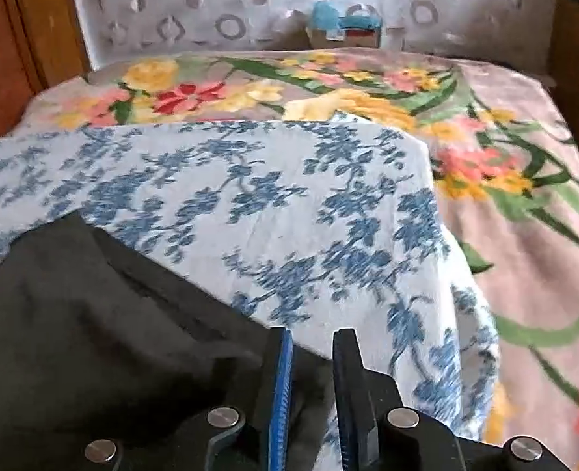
please estimate depth for the spot at pixel (246, 321)
Use meters.
0.153
Need depth of the bright flowered blanket @ (541, 253) from the camera. Use meters.
0.500
